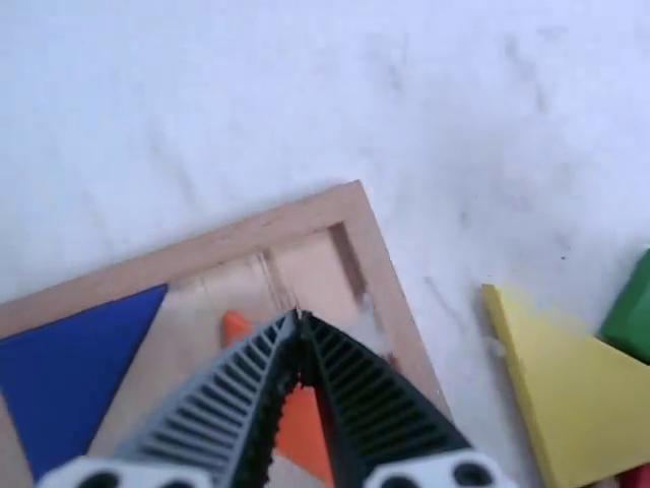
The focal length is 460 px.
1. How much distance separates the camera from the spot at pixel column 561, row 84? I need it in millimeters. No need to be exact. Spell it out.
One hundred forty-nine millimetres.
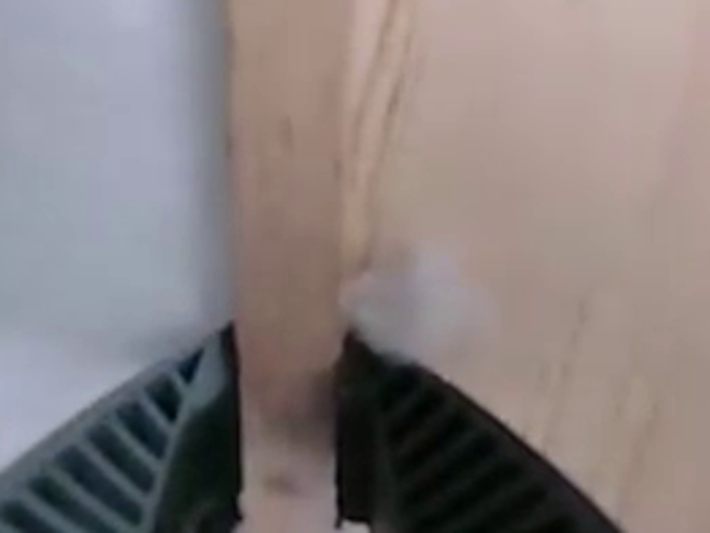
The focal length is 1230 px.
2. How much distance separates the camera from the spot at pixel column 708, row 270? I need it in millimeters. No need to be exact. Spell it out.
One hundred nineteen millimetres.
